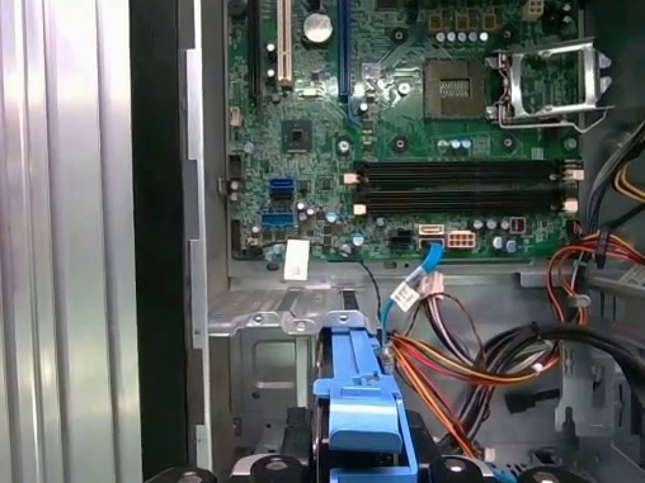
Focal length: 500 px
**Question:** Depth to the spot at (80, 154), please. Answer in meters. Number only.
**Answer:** 0.372

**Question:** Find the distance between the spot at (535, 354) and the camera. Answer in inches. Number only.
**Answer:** 12.8

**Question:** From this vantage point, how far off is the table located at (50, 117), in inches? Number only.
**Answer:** 14.6

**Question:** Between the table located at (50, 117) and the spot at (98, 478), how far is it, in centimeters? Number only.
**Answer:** 27.5

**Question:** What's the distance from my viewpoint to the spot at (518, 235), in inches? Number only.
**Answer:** 13.6

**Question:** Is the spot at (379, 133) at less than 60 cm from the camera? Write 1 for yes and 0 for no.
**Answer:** 1

